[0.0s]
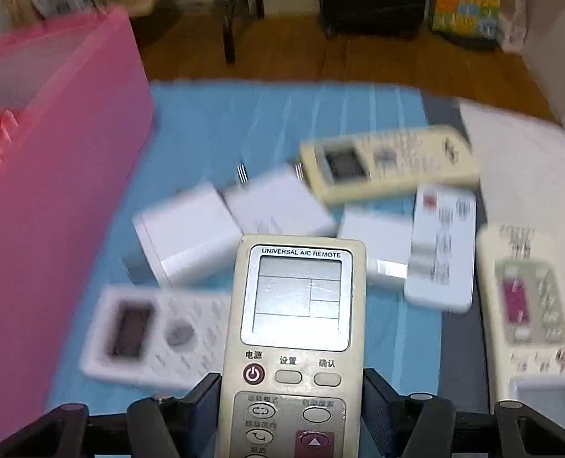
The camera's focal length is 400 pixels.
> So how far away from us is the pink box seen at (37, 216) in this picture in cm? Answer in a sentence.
The estimated depth of the pink box seen at (37, 216) from the camera is 19.3 cm.
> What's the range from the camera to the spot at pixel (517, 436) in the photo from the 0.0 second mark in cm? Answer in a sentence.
The spot at pixel (517, 436) in the photo from the 0.0 second mark appears at a camera distance of 6.5 cm.
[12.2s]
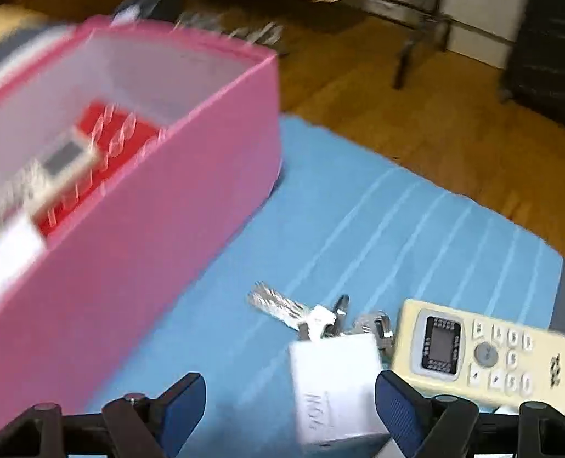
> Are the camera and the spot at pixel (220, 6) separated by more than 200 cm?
No.
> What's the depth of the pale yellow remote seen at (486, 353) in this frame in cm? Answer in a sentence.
From where the picture was taken, the pale yellow remote seen at (486, 353) is about 21.3 cm away.
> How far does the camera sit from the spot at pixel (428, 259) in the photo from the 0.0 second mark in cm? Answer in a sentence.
The camera is separated from the spot at pixel (428, 259) in the photo from the 0.0 second mark by 22.1 cm.
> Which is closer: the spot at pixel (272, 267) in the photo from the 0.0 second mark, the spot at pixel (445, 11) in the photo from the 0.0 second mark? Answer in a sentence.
The nearer to the camera, of the spot at pixel (272, 267) in the photo from the 0.0 second mark and the spot at pixel (445, 11) in the photo from the 0.0 second mark, is the spot at pixel (272, 267) in the photo from the 0.0 second mark.
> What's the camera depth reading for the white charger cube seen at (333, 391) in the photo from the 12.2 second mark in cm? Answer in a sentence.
The distance from the camera to the white charger cube seen at (333, 391) in the photo from the 12.2 second mark comes out to 19.5 cm.
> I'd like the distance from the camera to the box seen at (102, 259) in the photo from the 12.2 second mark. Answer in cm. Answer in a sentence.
From where the picture was taken, the box seen at (102, 259) in the photo from the 12.2 second mark is about 18.2 cm away.
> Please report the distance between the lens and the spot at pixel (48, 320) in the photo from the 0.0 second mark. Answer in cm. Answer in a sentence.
The depth of the spot at pixel (48, 320) in the photo from the 0.0 second mark is 20.2 cm.
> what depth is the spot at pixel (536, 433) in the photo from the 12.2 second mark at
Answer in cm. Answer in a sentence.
The depth of the spot at pixel (536, 433) in the photo from the 12.2 second mark is 6.5 cm.
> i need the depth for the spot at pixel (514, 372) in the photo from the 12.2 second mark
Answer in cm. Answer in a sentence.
The estimated depth of the spot at pixel (514, 372) in the photo from the 12.2 second mark from the camera is 20.5 cm.
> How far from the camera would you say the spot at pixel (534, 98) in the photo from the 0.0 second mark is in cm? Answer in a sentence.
The z-distance from the camera to the spot at pixel (534, 98) in the photo from the 0.0 second mark is 113.0 cm.
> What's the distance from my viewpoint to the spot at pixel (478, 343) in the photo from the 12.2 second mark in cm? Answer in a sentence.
Relative to the camera, the spot at pixel (478, 343) in the photo from the 12.2 second mark sits at a depth of 21.8 cm.
